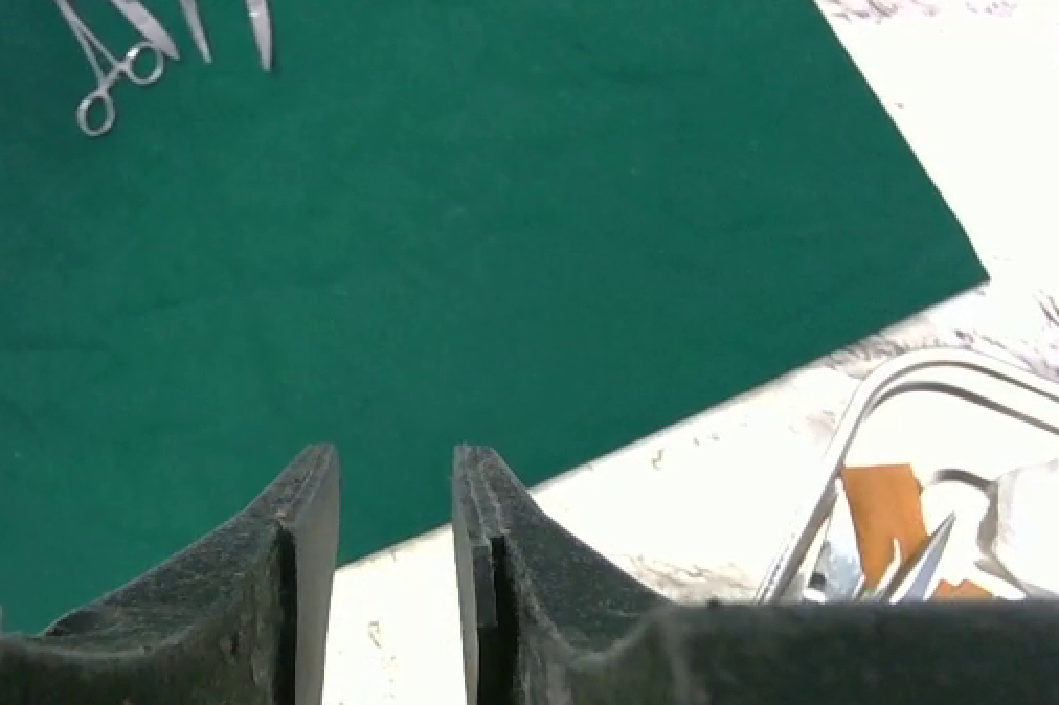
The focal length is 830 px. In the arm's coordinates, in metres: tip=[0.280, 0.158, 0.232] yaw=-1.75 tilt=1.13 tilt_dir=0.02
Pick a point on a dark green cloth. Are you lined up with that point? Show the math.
Dark green cloth: pixel (561, 180)
Where the gripper would land if lowered vertically: (605, 501)
Gap right in the image ≈ -0.011 m
Gap up in the image ≈ 0.142 m
Image right, in the arm's axes = (cos(yaw), sin(yaw)) = (cos(-1.75), sin(-1.75)) = (-0.178, -0.984)
Image up, in the arm's axes = (-sin(yaw), cos(yaw)) = (0.984, -0.178)
Move = gap right · image right + gap up · image up = -0.011 · (-0.178, -0.984) + 0.142 · (0.984, -0.178) = (0.142, -0.014) m
Goal = tip + move = (0.280, 0.158) + (0.142, -0.014) = (0.422, 0.144) m
Distance to move = √(0.142² + (-0.014)²) = 0.143 m
Lined up (within 0.02 m)? 0.143 ≥ 0.02, so no
